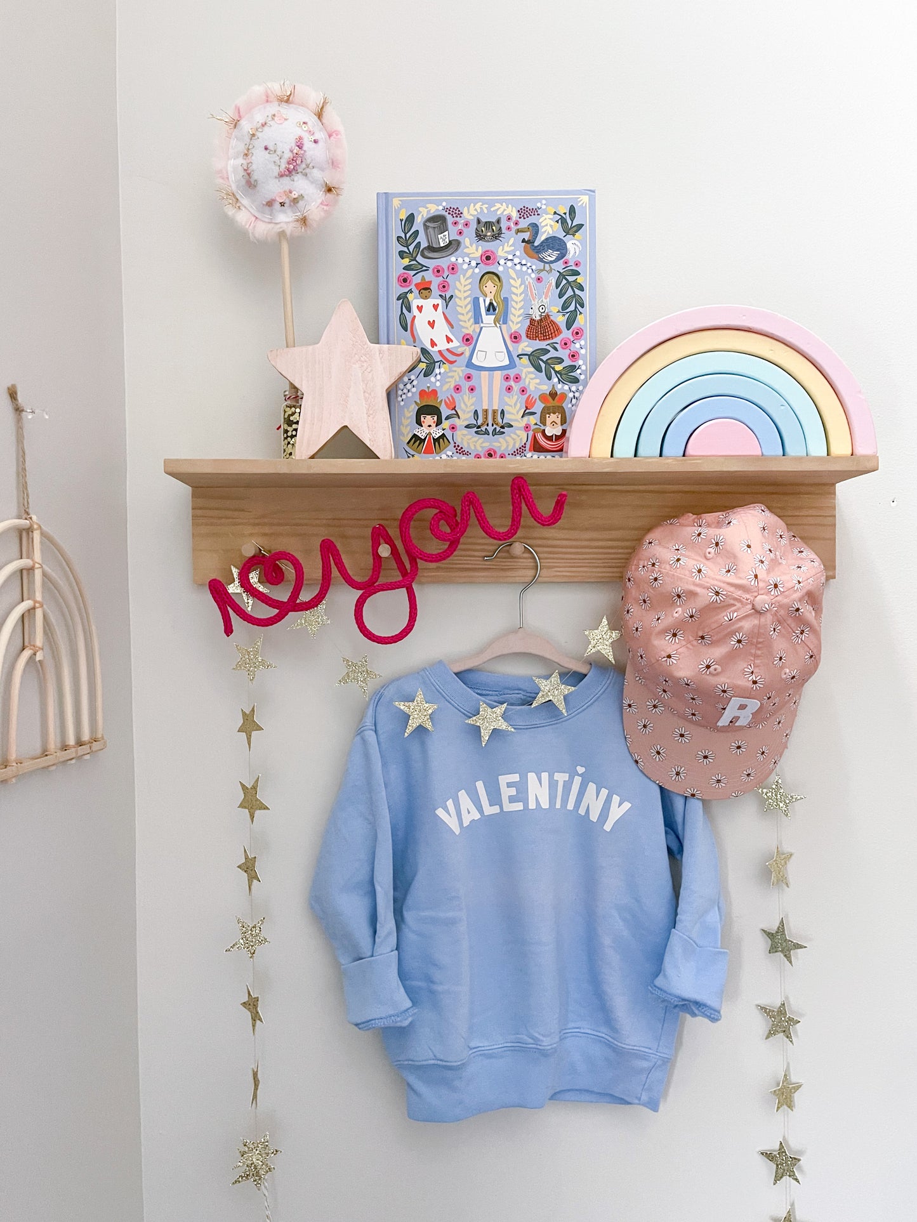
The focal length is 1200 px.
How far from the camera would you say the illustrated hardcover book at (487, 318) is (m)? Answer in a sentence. Relative to the camera, the illustrated hardcover book at (487, 318) sits at a depth of 1.087 m.
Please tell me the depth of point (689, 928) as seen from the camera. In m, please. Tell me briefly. Looking through the camera, point (689, 928) is about 1.079 m away.
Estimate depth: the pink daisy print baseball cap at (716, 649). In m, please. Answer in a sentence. Measured from the camera, the pink daisy print baseball cap at (716, 649) is 1.007 m away.
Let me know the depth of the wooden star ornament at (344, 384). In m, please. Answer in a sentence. The photo places the wooden star ornament at (344, 384) at a depth of 1.026 m.
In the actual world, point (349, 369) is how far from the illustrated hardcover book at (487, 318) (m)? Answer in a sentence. The distance separating point (349, 369) and the illustrated hardcover book at (487, 318) is roughly 0.147 m.
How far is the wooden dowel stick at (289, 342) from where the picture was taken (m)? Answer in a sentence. The estimated depth of the wooden dowel stick at (289, 342) from the camera is 1.071 m.
